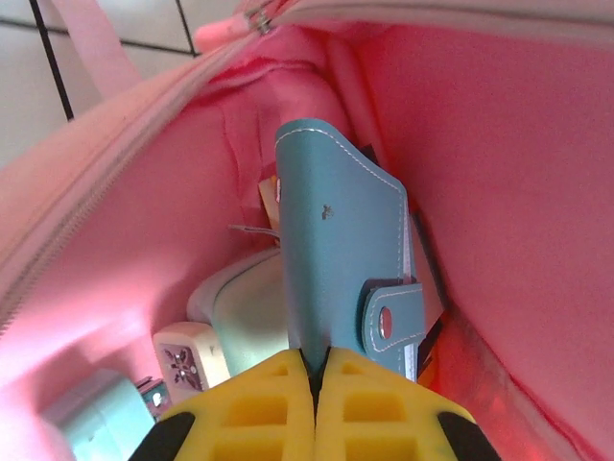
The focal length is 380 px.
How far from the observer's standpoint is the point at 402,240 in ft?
0.458

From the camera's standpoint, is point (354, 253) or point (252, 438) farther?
point (354, 253)

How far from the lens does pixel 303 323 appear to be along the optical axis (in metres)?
0.091

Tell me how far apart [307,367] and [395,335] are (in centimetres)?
5.3

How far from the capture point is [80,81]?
216 millimetres

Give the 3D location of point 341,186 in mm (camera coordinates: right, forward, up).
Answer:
(10, 102, 12)

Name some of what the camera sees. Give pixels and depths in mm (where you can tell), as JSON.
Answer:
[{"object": "blue snap-tab case", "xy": [336, 250], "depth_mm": 99}, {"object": "white plug adaptor", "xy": [182, 362]}]

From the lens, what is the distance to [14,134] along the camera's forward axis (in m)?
0.187

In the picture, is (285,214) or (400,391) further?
(285,214)

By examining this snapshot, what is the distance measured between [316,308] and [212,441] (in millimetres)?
40

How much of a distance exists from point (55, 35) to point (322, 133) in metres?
0.204

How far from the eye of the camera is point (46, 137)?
190 millimetres

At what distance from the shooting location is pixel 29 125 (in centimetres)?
19.3

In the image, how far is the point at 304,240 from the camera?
9.1cm

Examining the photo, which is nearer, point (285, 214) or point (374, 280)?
point (285, 214)

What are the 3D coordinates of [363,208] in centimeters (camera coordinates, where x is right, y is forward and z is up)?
(1.7, 11.3, 0.7)

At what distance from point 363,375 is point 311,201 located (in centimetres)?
4.1

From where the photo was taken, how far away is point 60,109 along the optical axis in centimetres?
20.6
